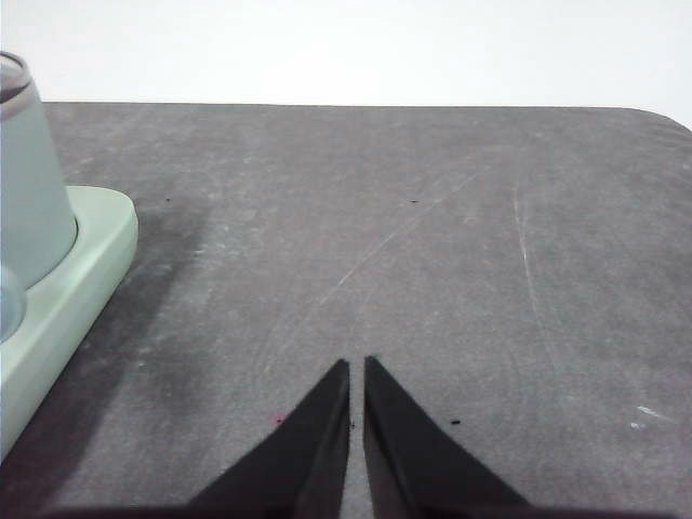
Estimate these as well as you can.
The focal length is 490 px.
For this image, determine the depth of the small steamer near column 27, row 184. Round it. 23 cm
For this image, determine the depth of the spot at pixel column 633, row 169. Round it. 52 cm
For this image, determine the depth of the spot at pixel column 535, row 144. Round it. 57 cm
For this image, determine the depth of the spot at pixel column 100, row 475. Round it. 22 cm
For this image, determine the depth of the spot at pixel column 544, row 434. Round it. 25 cm
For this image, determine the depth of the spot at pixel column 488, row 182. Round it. 49 cm
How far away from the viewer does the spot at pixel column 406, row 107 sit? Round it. 69 cm
